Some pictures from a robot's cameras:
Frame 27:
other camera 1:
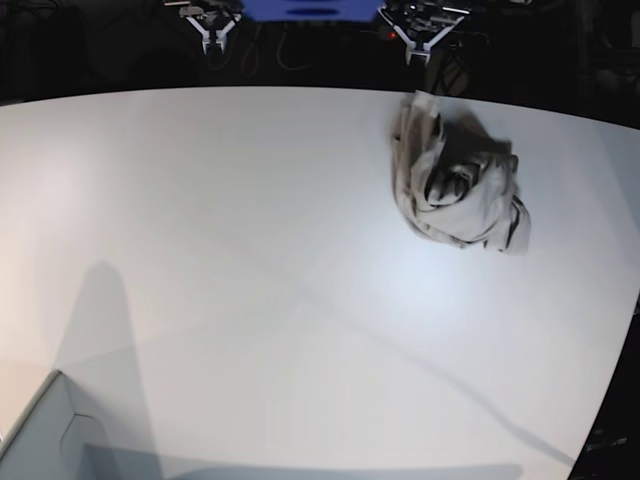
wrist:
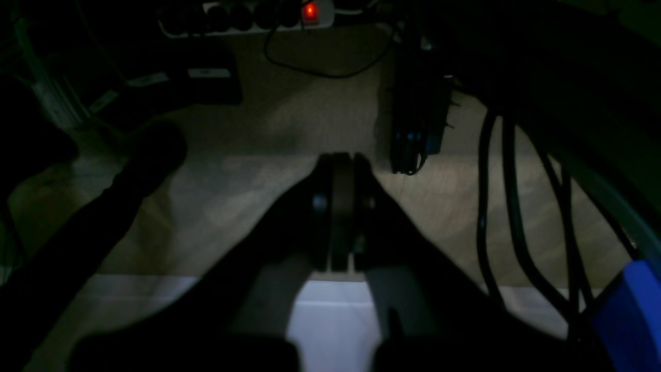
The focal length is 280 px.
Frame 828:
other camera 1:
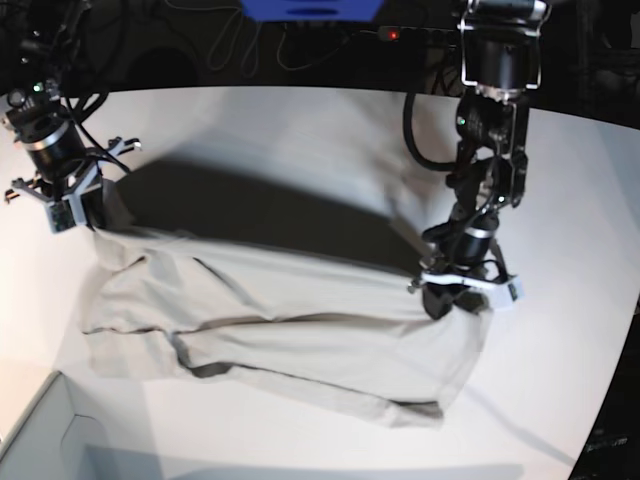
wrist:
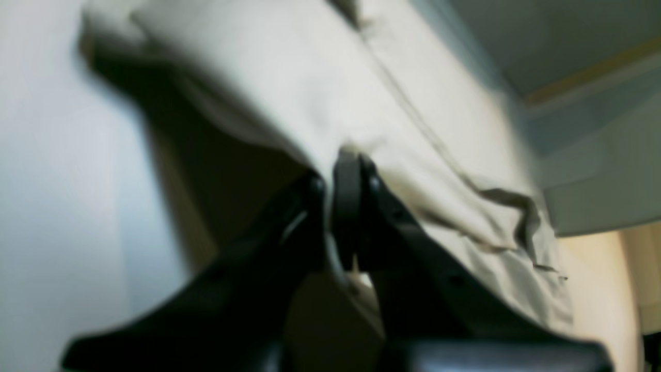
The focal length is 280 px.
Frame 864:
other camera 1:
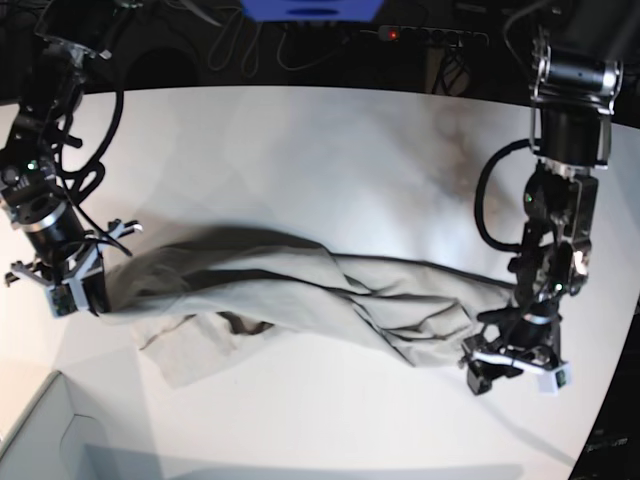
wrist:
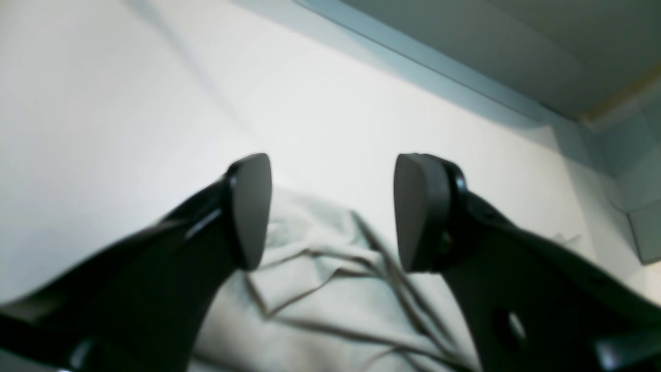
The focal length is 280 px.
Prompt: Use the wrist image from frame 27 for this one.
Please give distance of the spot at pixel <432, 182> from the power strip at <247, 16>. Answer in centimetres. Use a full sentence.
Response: The 3D distance between the spot at pixel <432, 182> and the power strip at <247, 16> comes to 53.7 centimeters.

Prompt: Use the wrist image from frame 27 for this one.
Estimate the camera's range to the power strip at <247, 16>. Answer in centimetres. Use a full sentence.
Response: Looking through the camera, the power strip at <247, 16> is about 41.2 centimeters away.

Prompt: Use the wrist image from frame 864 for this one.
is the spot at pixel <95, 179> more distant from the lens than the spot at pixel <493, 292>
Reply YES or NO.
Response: YES

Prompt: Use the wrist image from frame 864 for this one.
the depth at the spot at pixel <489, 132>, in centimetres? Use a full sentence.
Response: The estimated depth of the spot at pixel <489, 132> from the camera is 44.4 centimeters.

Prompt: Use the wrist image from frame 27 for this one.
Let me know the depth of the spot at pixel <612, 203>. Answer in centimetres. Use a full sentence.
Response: The z-distance from the camera to the spot at pixel <612, 203> is 11.4 centimeters.

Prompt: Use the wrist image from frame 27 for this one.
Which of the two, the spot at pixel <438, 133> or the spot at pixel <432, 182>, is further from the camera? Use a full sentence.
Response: Seen from the camera, of the spot at pixel <438, 133> and the spot at pixel <432, 182> the further one is the spot at pixel <432, 182>.

